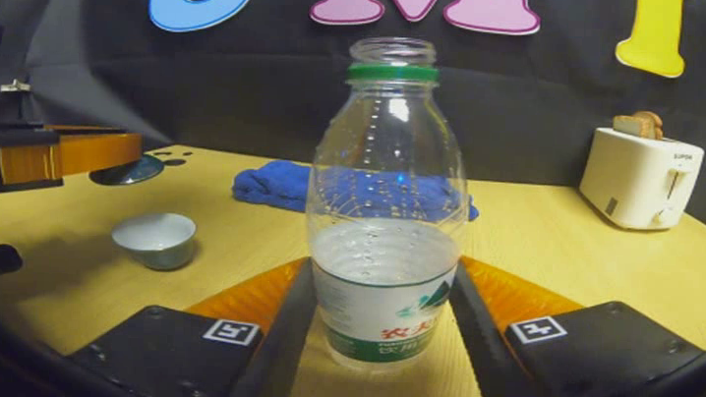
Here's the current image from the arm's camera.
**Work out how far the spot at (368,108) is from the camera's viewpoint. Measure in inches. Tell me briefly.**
Close to 4.0 inches.

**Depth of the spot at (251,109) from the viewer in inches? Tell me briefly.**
Depth: 22.8 inches.

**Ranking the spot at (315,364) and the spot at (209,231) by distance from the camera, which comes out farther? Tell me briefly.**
Looks like the spot at (209,231).

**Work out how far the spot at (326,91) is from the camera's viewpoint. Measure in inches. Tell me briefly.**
Looks like 20.6 inches.

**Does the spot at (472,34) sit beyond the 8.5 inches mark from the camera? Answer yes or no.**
Yes

